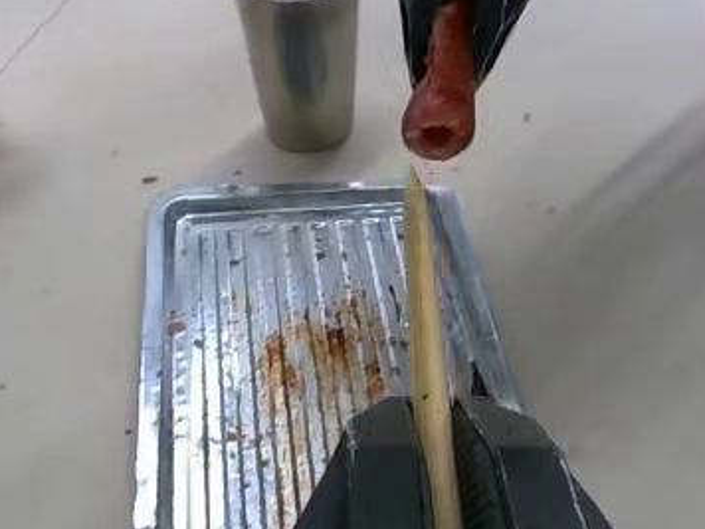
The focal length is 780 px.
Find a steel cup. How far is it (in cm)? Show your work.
Pixel: (298, 42)
Edge pixels: (246, 43), (355, 43)
Size in pixels = 355 - 246 = 109 px
Physical size ≈ 5.0 cm
Depth = focal length × physical size / size in pixels = 780 × 5.0 / 109 = 35.8 cm
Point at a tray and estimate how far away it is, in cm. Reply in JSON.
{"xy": [191, 492], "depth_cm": 26.3}
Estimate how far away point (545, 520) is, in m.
0.07
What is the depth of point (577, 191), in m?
0.35
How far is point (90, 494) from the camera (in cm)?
26.7
